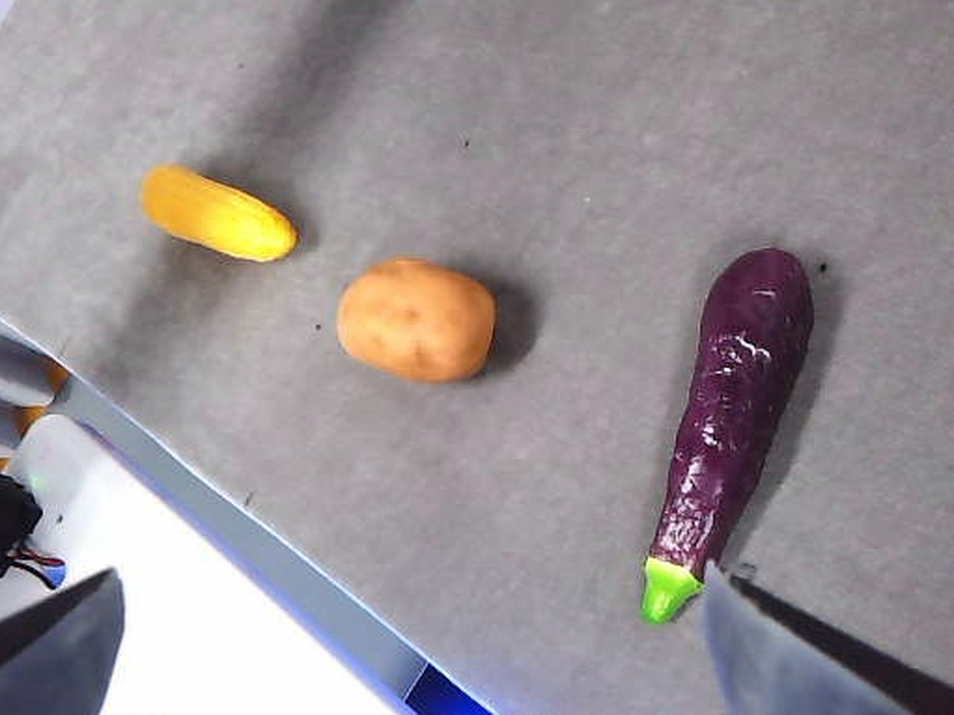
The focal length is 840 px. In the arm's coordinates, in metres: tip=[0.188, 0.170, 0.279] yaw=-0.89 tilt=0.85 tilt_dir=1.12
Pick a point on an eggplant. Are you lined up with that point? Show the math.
Eggplant: at (732, 420)
Where the gripper would land if lowered straight down: (688, 701)
Gap right in the picture ≈ 0.036 m
Gap up in the picture ≈ 0.108 m
Picture right, in the arm's axes = (cos(yaw), sin(yaw)) = (cos(-0.89), sin(-0.89)) = (0.629, -0.777)
Picture up, in the arm's axes = (-sin(yaw), cos(yaw)) = (0.777, 0.629)
Move = gap right × picture right + gap up × picture up = 0.036 × (0.629, -0.777) + 0.108 × (0.777, 0.629) = (0.107, 0.040) m
Goal = tip + move = (0.188, 0.170) + (0.107, 0.040) = (0.295, 0.210) m
Length of the move = √(0.107² + 0.040²) = 0.114 m
Lined up (within 0.02 m)? 0.114 ≥ 0.02, so no
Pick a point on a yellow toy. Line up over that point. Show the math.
Yellow toy: at (217, 213)
Where the gripper would land if lowered straight down: (688, 701)
Gap right in the picture ≈ -0.250 m
Gap up in the picture ≈ 0.292 m
Picture right, in the arm's axes = (cos(yaw), sin(yaw)) = (cos(-0.89), sin(-0.89)) = (0.629, -0.777)
Picture up, in the arm's axes = (-sin(yaw), cos(yaw)) = (0.777, 0.629)
Move = gap right × picture right + gap up × picture up = -0.250 × (0.629, -0.777) + 0.292 × (0.777, 0.629) = (0.070, 0.378) m
Goal = tip + move = (0.188, 0.170) + (0.070, 0.378) = (0.258, 0.548) m
Length of the move = √(0.070² + 0.378²) = 0.384 m
Already lined up (within 0.02 m)? 0.384 ≥ 0.02, so no
